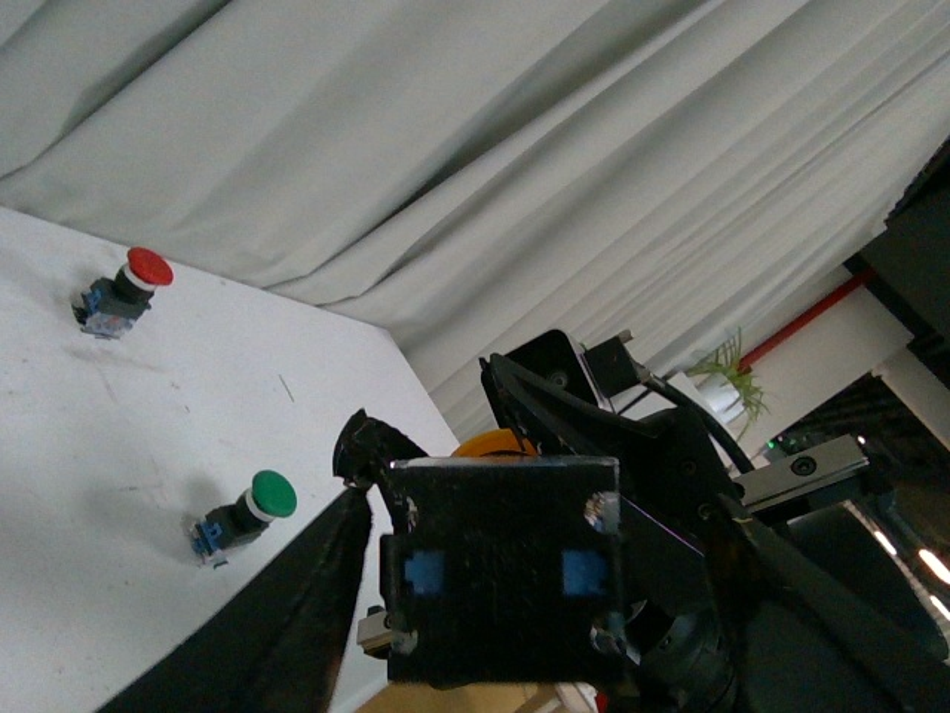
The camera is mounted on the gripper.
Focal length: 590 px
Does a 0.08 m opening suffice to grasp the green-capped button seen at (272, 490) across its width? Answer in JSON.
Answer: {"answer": true}
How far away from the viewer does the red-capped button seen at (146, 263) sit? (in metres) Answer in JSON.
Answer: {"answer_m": 0.463}
